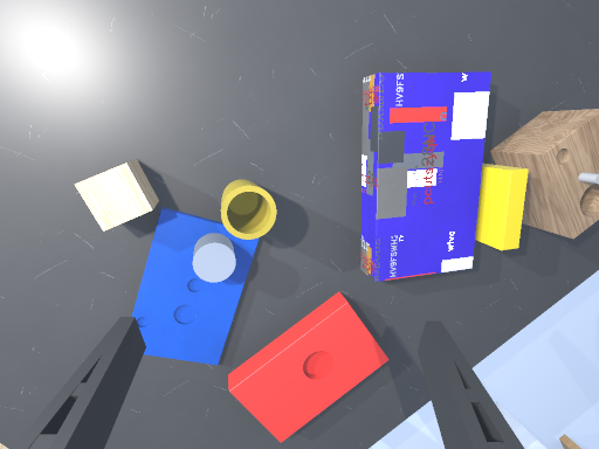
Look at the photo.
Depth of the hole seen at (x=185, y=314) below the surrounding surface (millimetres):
3
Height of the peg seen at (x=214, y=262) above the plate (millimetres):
33
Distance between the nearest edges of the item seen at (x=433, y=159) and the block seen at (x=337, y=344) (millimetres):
35
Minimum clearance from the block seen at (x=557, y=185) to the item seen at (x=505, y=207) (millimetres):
14
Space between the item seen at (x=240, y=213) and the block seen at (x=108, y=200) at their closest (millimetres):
56
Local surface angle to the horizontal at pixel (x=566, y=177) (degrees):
0
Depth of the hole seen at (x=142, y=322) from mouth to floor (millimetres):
3
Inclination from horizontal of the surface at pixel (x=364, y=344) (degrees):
0
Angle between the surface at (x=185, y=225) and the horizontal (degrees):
0
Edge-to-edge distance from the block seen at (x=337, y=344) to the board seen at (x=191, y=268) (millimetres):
22
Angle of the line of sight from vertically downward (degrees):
20
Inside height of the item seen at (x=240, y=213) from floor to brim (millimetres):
59
